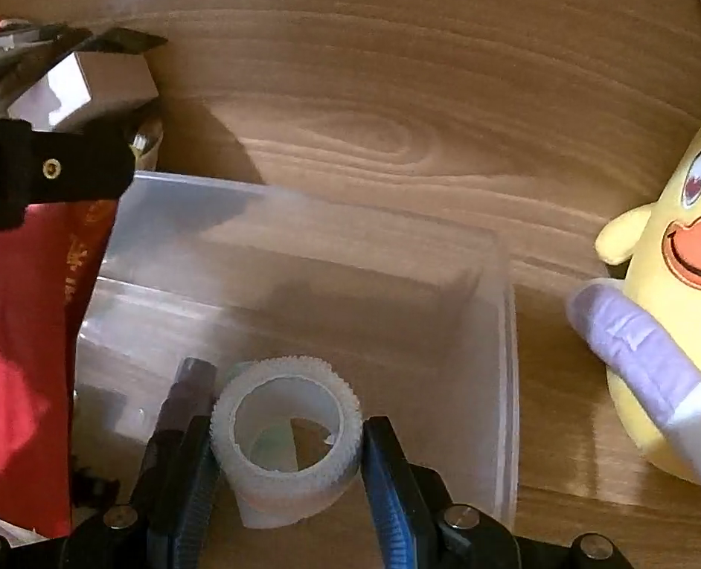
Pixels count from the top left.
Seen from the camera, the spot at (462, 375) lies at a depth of 0.194 m.
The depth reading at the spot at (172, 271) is 0.224 m.
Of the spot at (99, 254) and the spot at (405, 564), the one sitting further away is the spot at (99, 254).
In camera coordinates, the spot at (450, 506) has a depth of 0.081 m.
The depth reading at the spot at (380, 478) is 0.093 m.
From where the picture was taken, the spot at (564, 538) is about 0.159 m away.
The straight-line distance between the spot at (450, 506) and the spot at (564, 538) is 0.124 m.
